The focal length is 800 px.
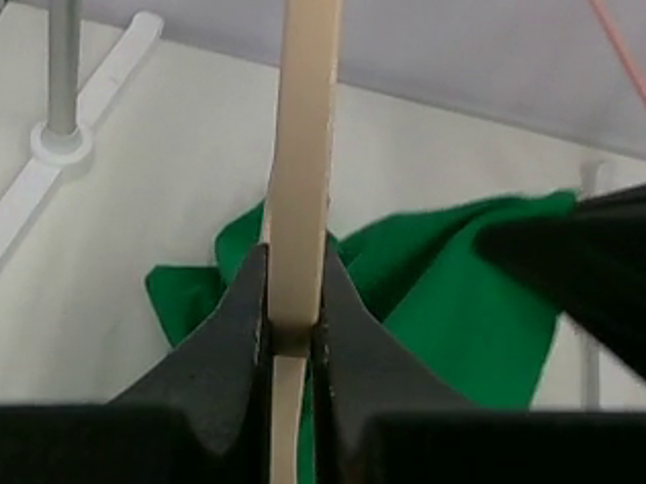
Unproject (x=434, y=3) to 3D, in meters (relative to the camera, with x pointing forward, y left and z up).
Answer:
(0.750, -0.107, 0.229)

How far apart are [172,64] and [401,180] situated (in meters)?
0.260

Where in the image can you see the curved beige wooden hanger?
(307,74)

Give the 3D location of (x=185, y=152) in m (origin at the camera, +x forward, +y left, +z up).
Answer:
(0.748, 0.130, 0.085)

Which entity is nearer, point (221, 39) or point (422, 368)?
point (422, 368)

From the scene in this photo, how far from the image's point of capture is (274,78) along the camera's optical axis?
82.0 cm

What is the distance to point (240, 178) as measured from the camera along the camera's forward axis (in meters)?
0.745

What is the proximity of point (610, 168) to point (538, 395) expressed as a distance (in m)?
0.278

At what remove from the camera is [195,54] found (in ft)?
2.669

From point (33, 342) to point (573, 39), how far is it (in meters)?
0.563

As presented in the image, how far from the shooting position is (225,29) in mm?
806

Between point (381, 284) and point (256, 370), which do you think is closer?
point (256, 370)

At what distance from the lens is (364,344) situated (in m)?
0.097

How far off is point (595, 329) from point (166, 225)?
480 mm

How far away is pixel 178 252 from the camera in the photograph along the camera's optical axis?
0.692 meters

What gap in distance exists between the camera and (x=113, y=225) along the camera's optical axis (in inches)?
27.19

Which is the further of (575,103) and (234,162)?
(575,103)

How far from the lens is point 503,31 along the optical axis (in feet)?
2.527
